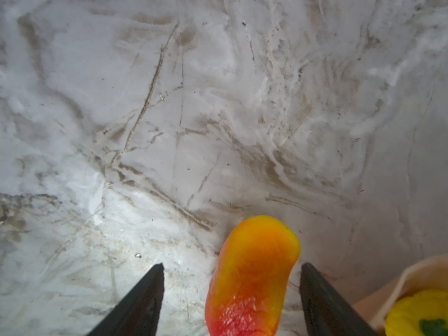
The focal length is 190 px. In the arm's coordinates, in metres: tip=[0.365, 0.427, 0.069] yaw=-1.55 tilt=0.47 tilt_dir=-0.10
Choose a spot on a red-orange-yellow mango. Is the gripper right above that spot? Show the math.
Red-orange-yellow mango: at (254, 273)
Where the gripper would land: (228, 260)
Gap right in the image ≈ 0.014 m
Gap up in the image ≈ -0.003 m
Image right, in the arm's axes = (cos(yaw), sin(yaw)) = (cos(-1.55), sin(-1.55)) = (0.021, -1.000)
Image up, in the arm's axes = (-sin(yaw), cos(yaw)) = (1.000, 0.021)
Move = gap right × image right + gap up × image up = 0.014 × (0.021, -1.000) + (-0.003) × (1.000, 0.021) = (-0.003, -0.014) m
Goal = tip + move = (0.365, 0.427) + (-0.003, -0.014) = (0.362, 0.413) m
Distance to move = √((-0.003)² + (-0.014)²) = 0.014 m
Lined up (within 0.02 m)? 0.014 < 0.02, so yes
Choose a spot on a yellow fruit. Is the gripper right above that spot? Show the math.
Yellow fruit: at (433, 308)
Where the gripper would land: (228, 260)
Gap right in the image ≈ 0.128 m
Gap up in the image ≈ -0.034 m
Image right, in the arm's axes = (cos(yaw), sin(yaw)) = (cos(-1.55), sin(-1.55)) = (0.021, -1.000)
Image up, in the arm's axes = (-sin(yaw), cos(yaw)) = (1.000, 0.021)
Move = gap right × image right + gap up × image up = 0.128 × (0.021, -1.000) + (-0.034) × (1.000, 0.021) = (-0.031, -0.129) m
Goal = tip + move = (0.365, 0.427) + (-0.031, -0.129) = (0.334, 0.298) m
Distance to move = √((-0.031)² + (-0.129)²) = 0.133 m
Lined up (within 0.02 m)? 0.133 ≥ 0.02, so no
